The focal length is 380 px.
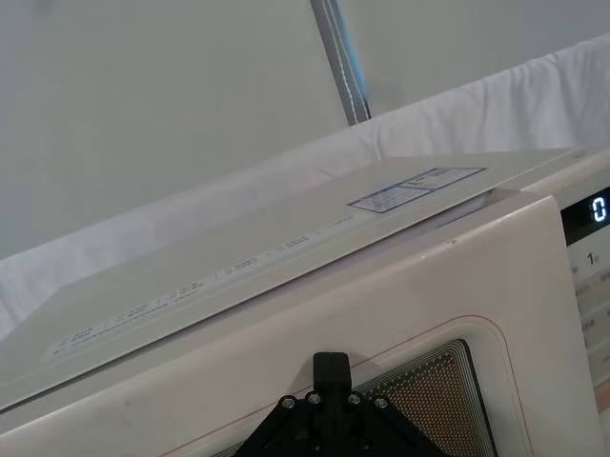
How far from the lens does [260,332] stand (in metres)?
0.171

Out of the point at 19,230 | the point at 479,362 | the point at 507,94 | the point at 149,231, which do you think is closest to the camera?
the point at 479,362

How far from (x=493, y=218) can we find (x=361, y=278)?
0.078 meters

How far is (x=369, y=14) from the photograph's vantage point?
0.769 metres

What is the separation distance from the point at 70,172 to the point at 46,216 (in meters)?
0.091

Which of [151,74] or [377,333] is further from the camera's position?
[151,74]

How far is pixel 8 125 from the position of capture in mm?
650

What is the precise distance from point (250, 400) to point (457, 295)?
113 millimetres

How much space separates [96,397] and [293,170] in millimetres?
406

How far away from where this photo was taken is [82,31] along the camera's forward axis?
2.158ft

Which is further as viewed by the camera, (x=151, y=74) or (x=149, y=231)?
(x=151, y=74)

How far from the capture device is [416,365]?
18.9 cm

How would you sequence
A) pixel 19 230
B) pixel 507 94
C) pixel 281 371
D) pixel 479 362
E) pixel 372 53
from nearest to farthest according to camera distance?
pixel 281 371, pixel 479 362, pixel 507 94, pixel 19 230, pixel 372 53

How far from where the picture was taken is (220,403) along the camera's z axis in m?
0.169

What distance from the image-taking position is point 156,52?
69.1cm

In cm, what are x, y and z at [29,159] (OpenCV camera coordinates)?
(-49.5, -12.5, 66.4)

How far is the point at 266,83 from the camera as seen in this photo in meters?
0.745

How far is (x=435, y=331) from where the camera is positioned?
189 millimetres

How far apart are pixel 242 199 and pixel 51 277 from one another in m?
0.255

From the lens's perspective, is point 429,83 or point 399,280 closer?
point 399,280

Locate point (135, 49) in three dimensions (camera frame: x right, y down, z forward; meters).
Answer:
(-0.313, -0.330, 0.682)

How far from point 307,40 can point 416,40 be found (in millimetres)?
242

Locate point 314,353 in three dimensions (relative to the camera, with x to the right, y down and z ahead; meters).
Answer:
(0.003, 0.058, 0.176)
